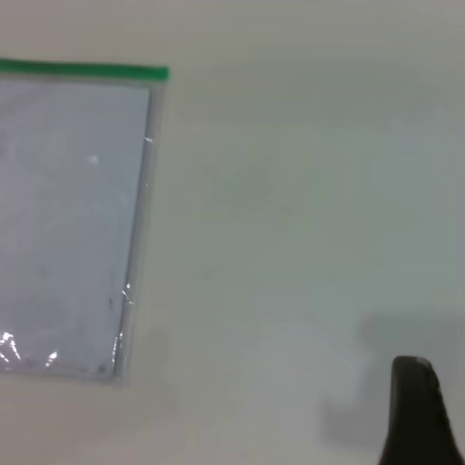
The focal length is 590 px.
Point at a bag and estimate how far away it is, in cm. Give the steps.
Pixel: (68, 214)
Endpoints: (56, 373), (75, 82)
Size in the image = √((75 − 56)² + (373 − 82)²) = 292 px
Physical size ≈ 22.1 cm
Depth = focal length × physical size / size in the image = 590 × 22.1 / 292 = 44.7 cm
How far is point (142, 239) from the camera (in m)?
0.435
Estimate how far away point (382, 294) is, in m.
0.423
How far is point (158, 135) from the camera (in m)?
0.453
